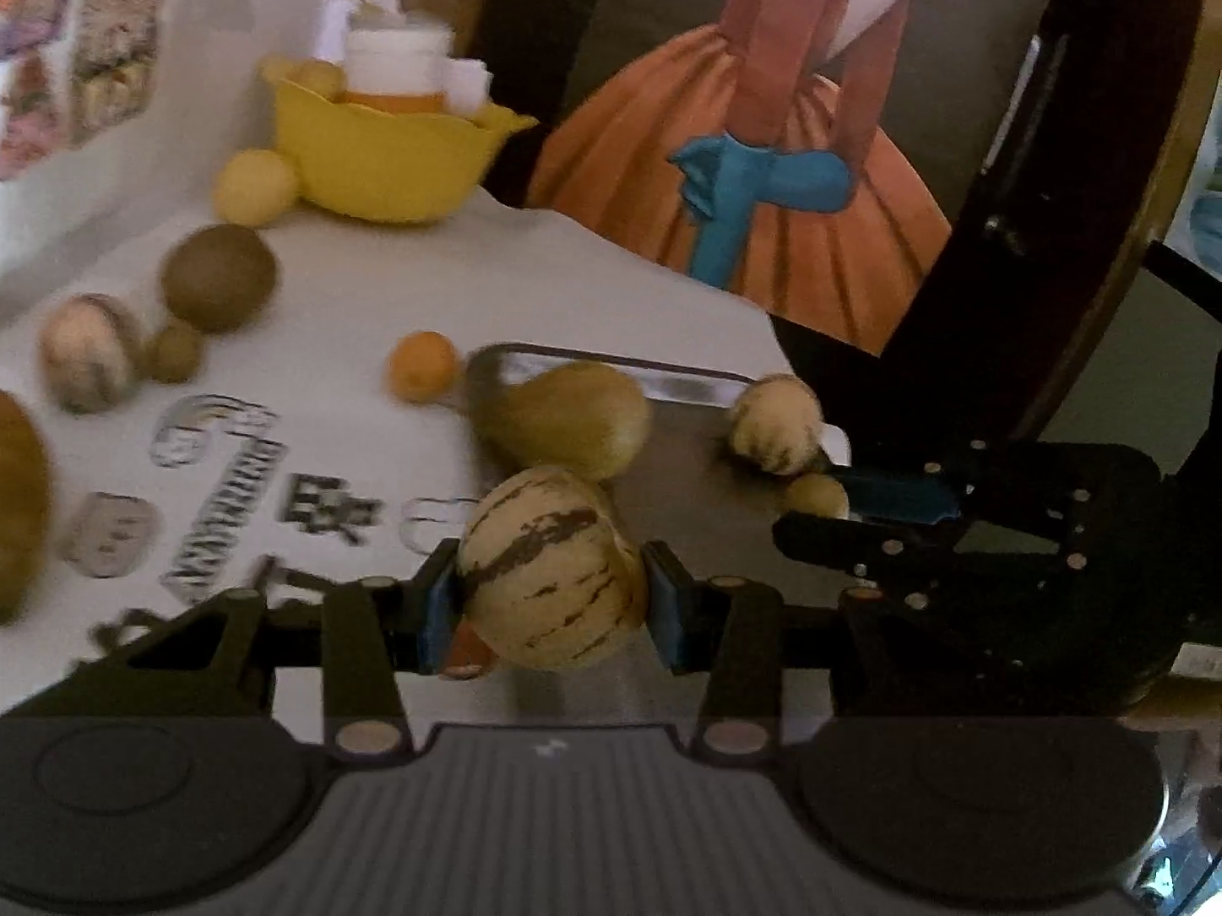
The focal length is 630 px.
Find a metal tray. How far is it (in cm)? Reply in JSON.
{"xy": [681, 494], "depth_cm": 30.5}
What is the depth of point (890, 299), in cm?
86.1
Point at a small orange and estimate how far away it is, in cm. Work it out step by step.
Location: (424, 365)
Edges: (385, 368), (461, 368)
Apparent span = 461 - 385 = 76 px
Physical span ≈ 3.7 cm
Depth = focal length * physical span / apparent span = 630 * 3.7 / 76 = 30.7 cm
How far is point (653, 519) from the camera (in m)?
0.285
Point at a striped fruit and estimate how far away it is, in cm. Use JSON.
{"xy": [90, 350], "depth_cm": 20.0}
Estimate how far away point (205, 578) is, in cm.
18.3
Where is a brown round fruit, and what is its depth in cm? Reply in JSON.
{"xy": [217, 274], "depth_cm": 27.1}
